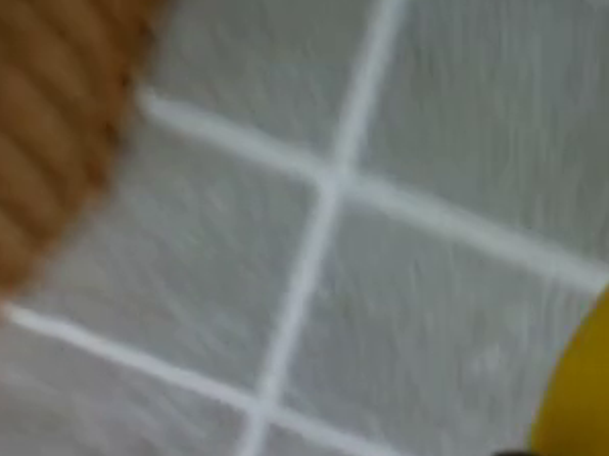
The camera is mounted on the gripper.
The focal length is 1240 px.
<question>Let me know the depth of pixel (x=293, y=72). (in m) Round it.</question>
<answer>0.18</answer>
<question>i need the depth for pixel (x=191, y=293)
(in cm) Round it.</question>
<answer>20</answer>
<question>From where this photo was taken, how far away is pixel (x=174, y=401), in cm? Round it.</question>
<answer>20</answer>
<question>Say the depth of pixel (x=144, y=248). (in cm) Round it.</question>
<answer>19</answer>
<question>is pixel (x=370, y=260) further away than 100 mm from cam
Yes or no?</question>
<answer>yes</answer>
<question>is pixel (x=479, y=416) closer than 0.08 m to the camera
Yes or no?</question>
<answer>no</answer>
